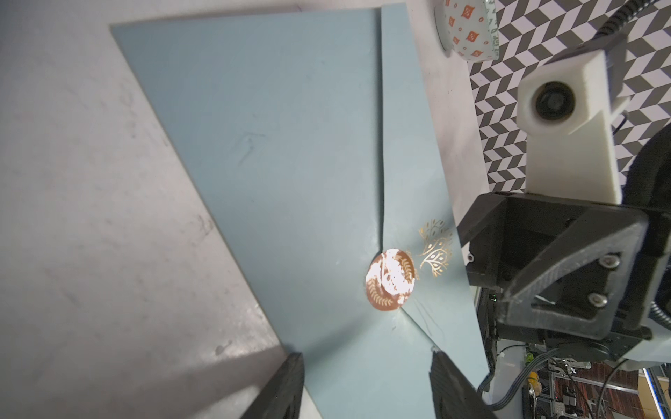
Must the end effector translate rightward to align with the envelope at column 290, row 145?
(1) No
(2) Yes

(1)

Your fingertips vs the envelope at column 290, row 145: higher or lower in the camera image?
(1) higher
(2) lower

(2)

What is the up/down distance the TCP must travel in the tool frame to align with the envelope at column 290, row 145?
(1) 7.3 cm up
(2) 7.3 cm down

(1)

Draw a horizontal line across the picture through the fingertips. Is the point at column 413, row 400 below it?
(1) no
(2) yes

(2)

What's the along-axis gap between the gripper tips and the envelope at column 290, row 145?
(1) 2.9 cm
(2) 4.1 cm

(1)

